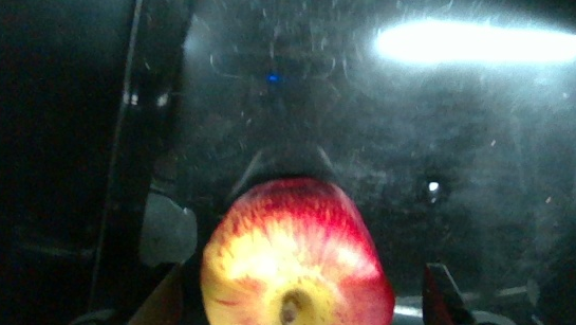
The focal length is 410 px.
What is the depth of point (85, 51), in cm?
17.4
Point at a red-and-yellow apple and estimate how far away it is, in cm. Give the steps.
Position in the image: (298, 281)
Edge pixels: (207, 317), (375, 250)
Size in pixels = √((375 − 207)² + (317 − 250)²) = 181 px
Real size ≈ 6.0 cm
Depth = focal length × real size ÷ size in pixels = 410 × 6.0 ÷ 181 = 13.6 cm
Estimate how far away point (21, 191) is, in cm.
18.1
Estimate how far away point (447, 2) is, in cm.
18.9
